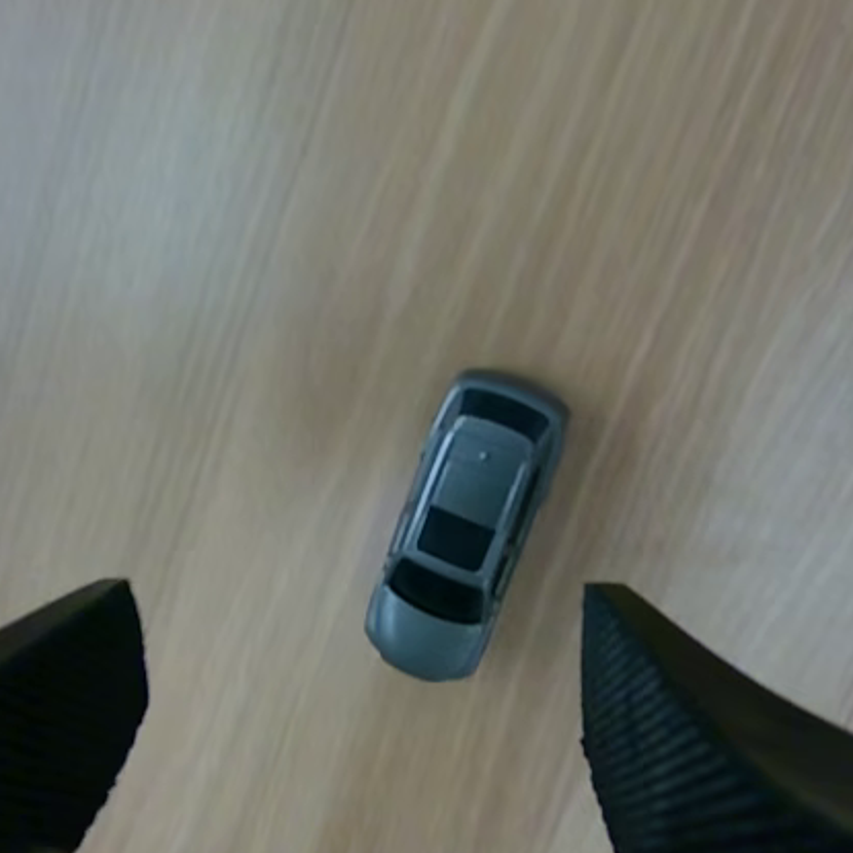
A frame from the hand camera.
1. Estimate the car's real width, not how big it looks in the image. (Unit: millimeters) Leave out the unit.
25
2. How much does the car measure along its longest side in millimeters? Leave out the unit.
68
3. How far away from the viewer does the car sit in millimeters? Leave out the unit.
156
